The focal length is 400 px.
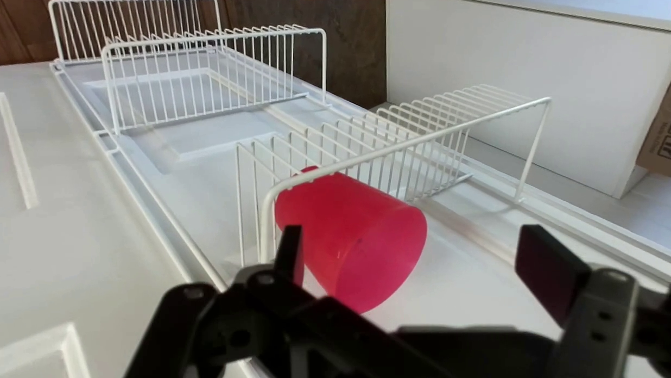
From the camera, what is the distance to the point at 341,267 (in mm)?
216

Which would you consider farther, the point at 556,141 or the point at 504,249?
the point at 556,141

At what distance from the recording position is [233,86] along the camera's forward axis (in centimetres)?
68.5

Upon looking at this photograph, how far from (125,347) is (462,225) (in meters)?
0.295

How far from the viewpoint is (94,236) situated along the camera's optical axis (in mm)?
347

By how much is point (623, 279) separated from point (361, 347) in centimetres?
8.4

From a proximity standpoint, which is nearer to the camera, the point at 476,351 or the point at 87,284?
the point at 476,351

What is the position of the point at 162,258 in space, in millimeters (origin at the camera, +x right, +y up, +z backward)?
(-142, -57, -326)

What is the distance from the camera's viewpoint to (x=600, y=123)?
0.829 metres

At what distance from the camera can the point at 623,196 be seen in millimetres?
852

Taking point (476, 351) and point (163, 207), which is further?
point (163, 207)

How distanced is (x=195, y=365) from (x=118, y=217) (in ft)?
1.103

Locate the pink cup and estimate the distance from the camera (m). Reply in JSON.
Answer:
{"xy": [334, 221], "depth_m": 0.229}

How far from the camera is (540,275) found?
14.1cm

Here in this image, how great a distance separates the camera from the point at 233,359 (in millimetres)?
115

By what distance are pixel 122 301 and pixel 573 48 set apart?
920 millimetres

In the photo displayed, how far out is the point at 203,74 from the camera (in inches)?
29.07

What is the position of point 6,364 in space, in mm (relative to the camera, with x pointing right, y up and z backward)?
(-200, -107, -243)

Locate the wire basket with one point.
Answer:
(404, 147)
